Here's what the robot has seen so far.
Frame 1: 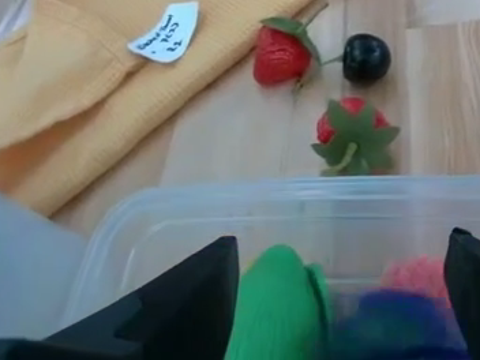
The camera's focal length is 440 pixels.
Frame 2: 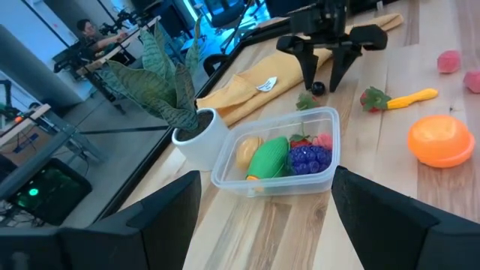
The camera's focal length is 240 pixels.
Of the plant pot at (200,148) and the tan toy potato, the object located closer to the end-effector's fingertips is the tan toy potato.
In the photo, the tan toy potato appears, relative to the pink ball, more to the left.
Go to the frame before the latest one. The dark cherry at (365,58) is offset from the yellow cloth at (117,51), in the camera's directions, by 14.8 cm to the right, 2.1 cm down and 6.1 cm back.
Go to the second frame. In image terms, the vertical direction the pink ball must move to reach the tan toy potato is down.
